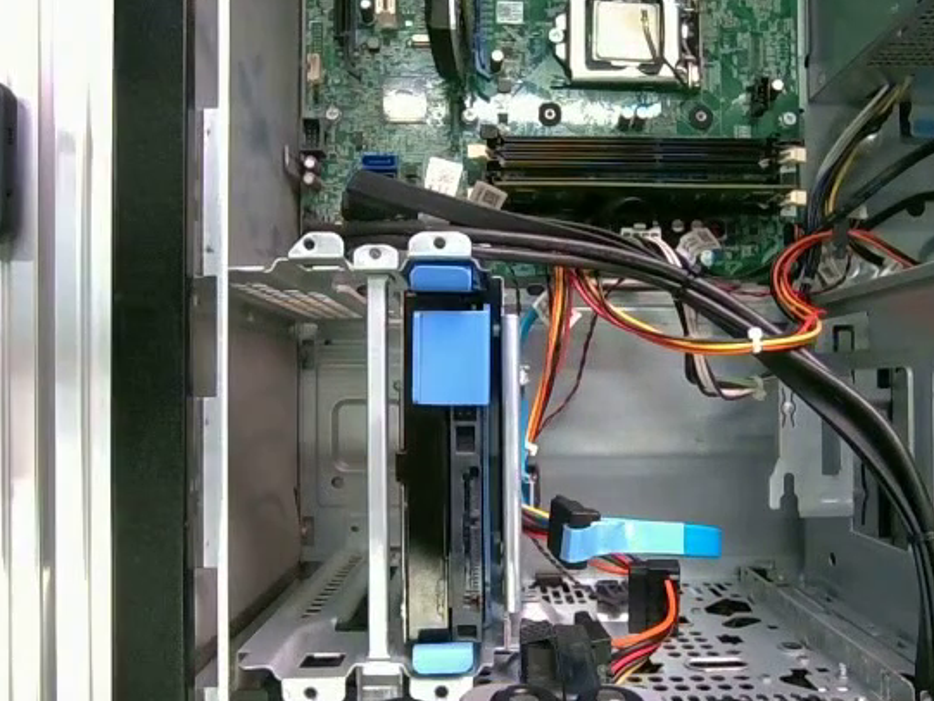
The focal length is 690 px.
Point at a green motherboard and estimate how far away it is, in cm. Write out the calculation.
Position in the image: (378, 101)
Edge pixels: (304, 90), (796, 90)
Span in the image = 796 − 304 = 492 px
Real span ≈ 24.2 cm
Depth = focal length × real span / span in the image = 690 × 24.2 / 492 = 33.9 cm
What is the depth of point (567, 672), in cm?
13.0
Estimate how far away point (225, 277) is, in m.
0.178
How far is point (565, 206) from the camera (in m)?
0.318
